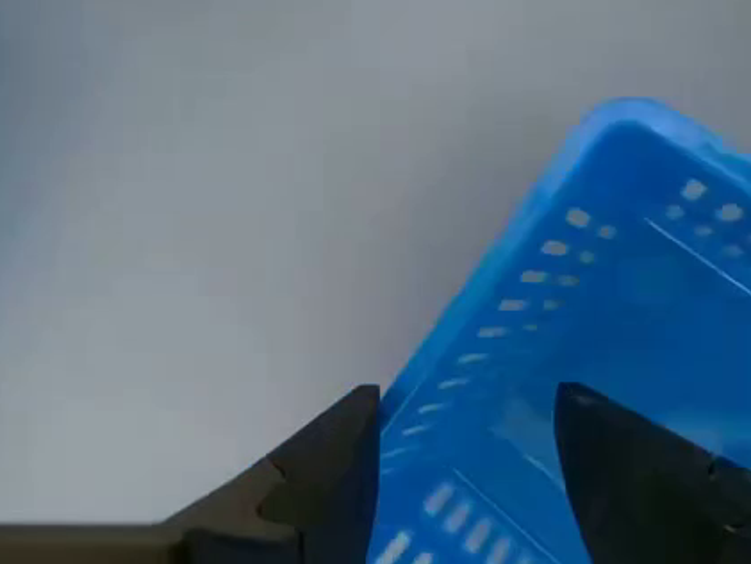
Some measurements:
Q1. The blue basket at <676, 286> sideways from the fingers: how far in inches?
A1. right 2

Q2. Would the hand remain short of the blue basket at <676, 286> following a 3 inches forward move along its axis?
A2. nope

